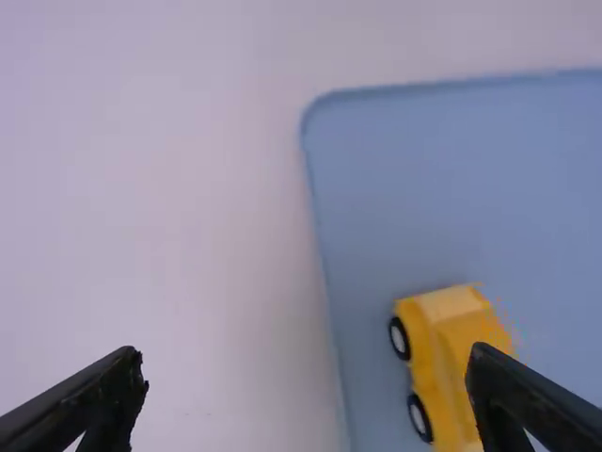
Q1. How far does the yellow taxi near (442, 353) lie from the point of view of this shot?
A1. roughly 207 mm

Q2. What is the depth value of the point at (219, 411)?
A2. roughly 236 mm

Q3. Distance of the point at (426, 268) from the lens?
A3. roughly 259 mm

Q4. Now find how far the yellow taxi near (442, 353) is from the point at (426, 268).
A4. roughly 67 mm

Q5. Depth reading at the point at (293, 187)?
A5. roughly 270 mm

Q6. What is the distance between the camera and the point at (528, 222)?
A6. roughly 271 mm

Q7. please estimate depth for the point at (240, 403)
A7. roughly 238 mm

